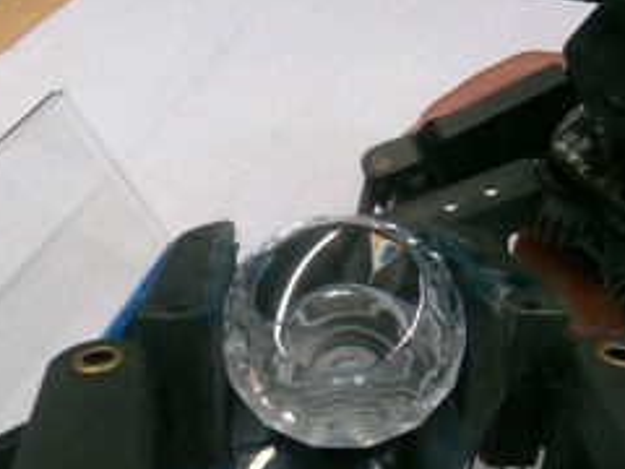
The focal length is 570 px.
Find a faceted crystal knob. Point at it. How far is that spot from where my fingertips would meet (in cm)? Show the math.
Where the fingertips would meet: at (327, 281), depth ~ 10.8 cm
Faceted crystal knob: at (345, 337), depth ~ 9.4 cm
Ahead = object depth - fingertip depth = 9.4 - 10.8 = -1.4 cm
Right of the fingertips ~ 0.2 cm
Down from the fingertips ~ 1.0 cm
Total distance = sqrt(ahead**2 + right**2 + down**2) = sqrt((-1.4)**2 + 0.2**2 + 1.0**2) = 1.7 cm
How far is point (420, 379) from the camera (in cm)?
8.7
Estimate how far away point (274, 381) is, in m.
0.088
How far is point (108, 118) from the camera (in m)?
0.355
